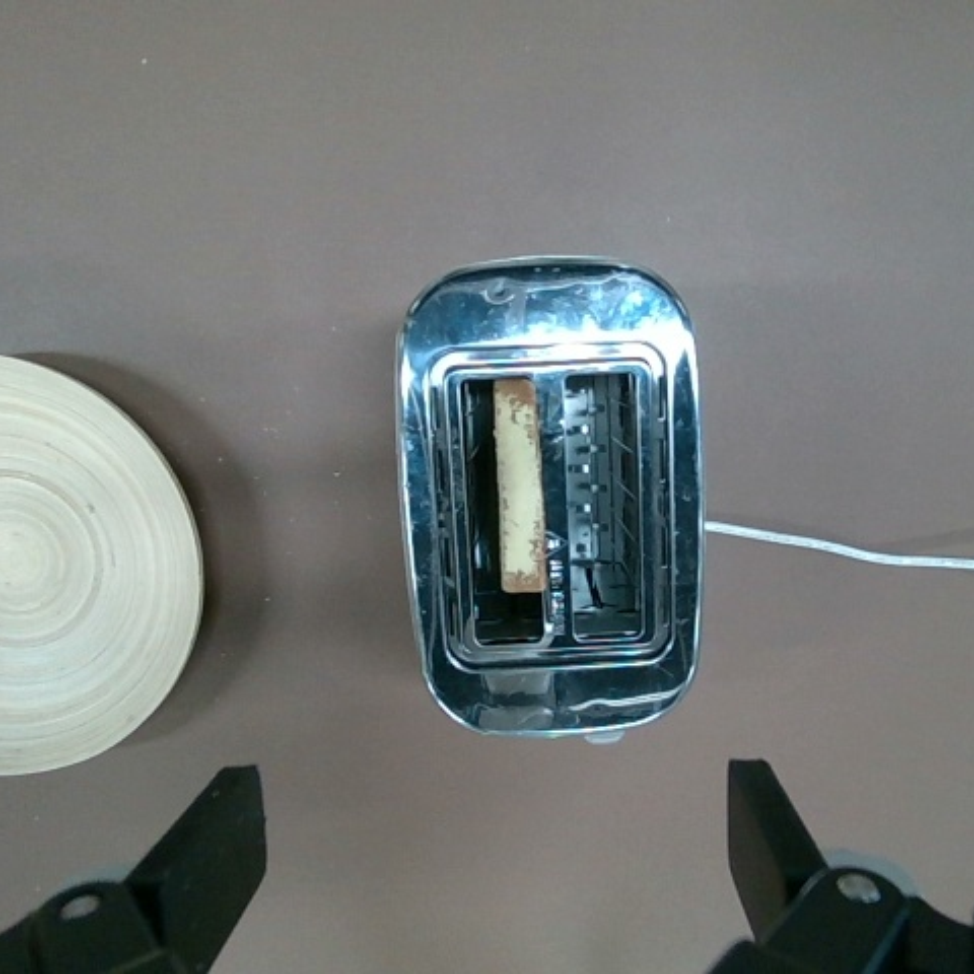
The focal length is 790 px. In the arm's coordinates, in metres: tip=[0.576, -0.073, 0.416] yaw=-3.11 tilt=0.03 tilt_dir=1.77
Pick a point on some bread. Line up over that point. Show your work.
Bread: pixel (520, 508)
Where the gripper would land: (520, 540)
Offset right in the image ≈ 0.001 m
Offset up in the image ≈ 0.016 m
Image right, in the arm's axes = (cos(yaw), sin(yaw)) = (cos(-3.11), sin(-3.11)) = (-1.000, -0.032)
Image up, in the arm's axes = (-sin(yaw), cos(yaw)) = (0.032, -1.000)
Move = offset right × image right + offset up × image up = 0.001 × (-1.000, -0.032) + 0.016 × (0.032, -1.000) = (0.000, -0.016) m
Goal = tip + move = (0.576, -0.073) + (0.000, -0.016) = (0.576, -0.089) m
Distance to move = √(0.000² + (-0.016)²) = 0.016 m
Lined up before the move (within 0.02 m)? 0.016 < 0.02, so yes
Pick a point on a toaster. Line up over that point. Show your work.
Toaster: pixel (550, 404)
Where the gripper would land: (520, 540)
Offset right in the image ≈ 0.016 m
Offset up in the image ≈ 0.067 m
Image right, in the arm's axes = (cos(yaw), sin(yaw)) = (cos(-3.11), sin(-3.11)) = (-1.000, -0.032)
Image up, in the arm's axes = (-sin(yaw), cos(yaw)) = (0.032, -1.000)
Move = offset right × image right + offset up × image up = 0.016 × (-1.000, -0.032) + 0.067 × (0.032, -1.000) = (-0.014, -0.068) m
Goal = tip + move = (0.576, -0.073) + (-0.014, -0.068) = (0.562, -0.141) m
Distance to move = √((-0.014)² + (-0.068)²) = 0.069 m
Lined up before the move (within 0.02 m)? 0.069 ≥ 0.02, so no
